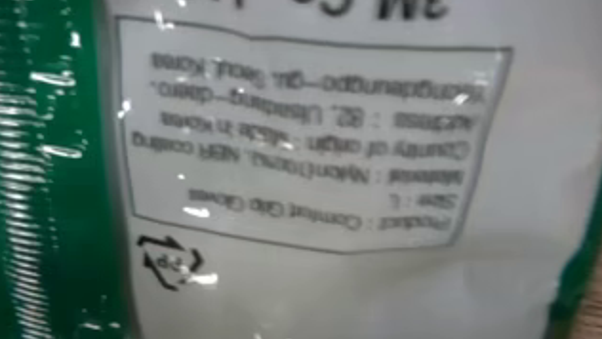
Q: depth from camera for the spot at pixel (136, 298)
A: 8 centimeters
B: 4 centimeters
A: A
Q: What's the depth of the spot at pixel (10, 303) in this frame?
A: 8 centimeters
B: 13 centimeters
A: A
Q: From the camera's point of view, is the spot at pixel (54, 256) more than 3.7 centimeters away?
A: No
B: Yes
A: B
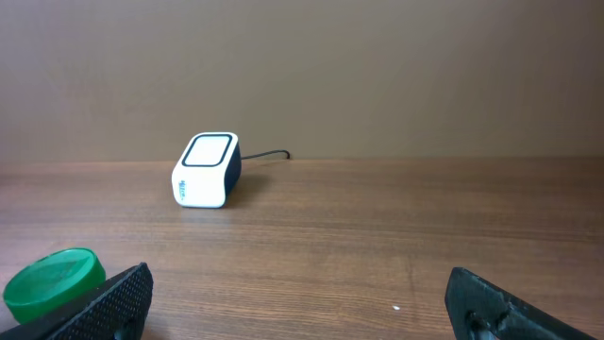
Q: depth from camera for the spot at pixel (500, 44)
A: 51 centimeters
B: 98 centimeters
A: A
Q: What's the depth of the spot at pixel (382, 264) in this frame?
A: 18 centimeters
B: 35 centimeters
A: B
Q: From the camera's point of view, is the spot at pixel (417, 94) more than 20 centimeters away?
A: No
B: Yes
A: B
